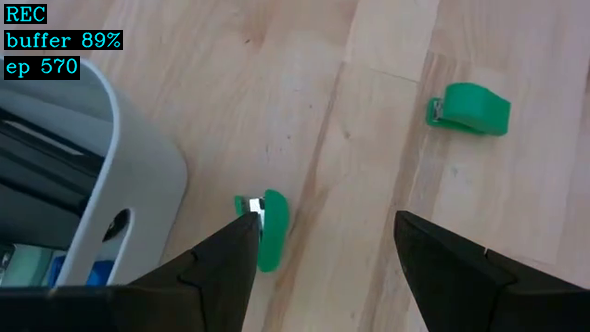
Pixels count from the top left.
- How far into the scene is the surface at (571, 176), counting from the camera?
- approx. 164 mm
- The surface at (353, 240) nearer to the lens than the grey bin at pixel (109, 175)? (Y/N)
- N
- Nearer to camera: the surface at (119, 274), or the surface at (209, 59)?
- the surface at (119, 274)
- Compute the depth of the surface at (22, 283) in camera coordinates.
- approx. 149 mm
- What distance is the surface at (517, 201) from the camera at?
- approx. 162 mm
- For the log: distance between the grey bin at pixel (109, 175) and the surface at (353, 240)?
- approx. 118 mm
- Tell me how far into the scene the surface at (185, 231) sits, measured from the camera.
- approx. 158 mm
